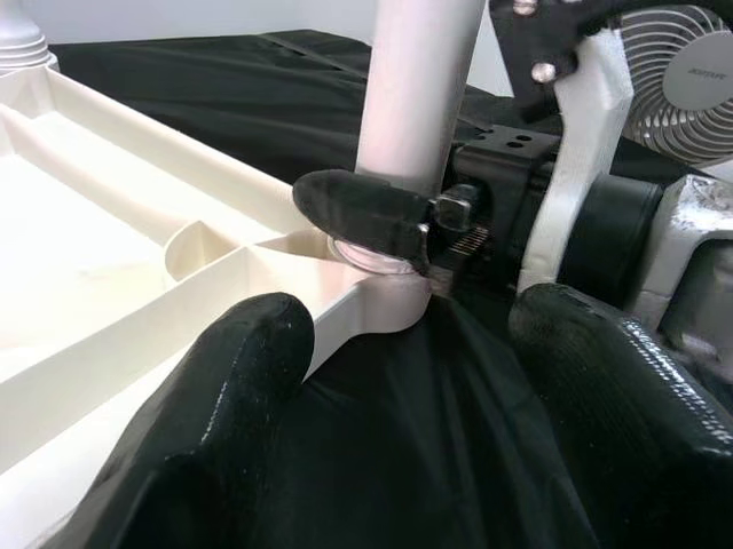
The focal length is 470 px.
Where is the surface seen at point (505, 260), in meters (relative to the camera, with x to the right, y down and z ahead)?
(0.043, -0.004, 0.147)

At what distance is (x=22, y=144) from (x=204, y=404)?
29.4cm

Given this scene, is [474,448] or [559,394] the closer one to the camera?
[559,394]

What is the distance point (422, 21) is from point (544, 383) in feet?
0.394

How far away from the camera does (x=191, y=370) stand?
0.066 metres

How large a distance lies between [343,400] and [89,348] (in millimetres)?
99

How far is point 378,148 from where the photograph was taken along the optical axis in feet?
0.569

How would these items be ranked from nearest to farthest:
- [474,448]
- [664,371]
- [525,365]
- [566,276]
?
[664,371], [525,365], [566,276], [474,448]

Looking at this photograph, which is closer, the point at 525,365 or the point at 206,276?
the point at 525,365

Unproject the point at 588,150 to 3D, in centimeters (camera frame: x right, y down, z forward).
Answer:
(5.9, -3.3, 12.5)

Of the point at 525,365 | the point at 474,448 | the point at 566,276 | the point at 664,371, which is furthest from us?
the point at 474,448

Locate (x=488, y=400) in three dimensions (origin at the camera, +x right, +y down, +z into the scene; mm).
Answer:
(53, 57, 208)

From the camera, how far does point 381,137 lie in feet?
0.560

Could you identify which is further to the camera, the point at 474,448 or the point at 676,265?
the point at 474,448

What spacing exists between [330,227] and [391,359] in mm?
84

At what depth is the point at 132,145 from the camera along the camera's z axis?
26.8cm

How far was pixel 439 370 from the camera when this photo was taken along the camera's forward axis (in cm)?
21.9

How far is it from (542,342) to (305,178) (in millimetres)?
106

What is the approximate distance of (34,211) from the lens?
0.793 ft

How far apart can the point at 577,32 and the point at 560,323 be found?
78 mm

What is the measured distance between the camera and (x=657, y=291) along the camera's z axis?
118 mm

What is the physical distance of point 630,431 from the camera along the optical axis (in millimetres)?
61

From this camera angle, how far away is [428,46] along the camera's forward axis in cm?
15.1
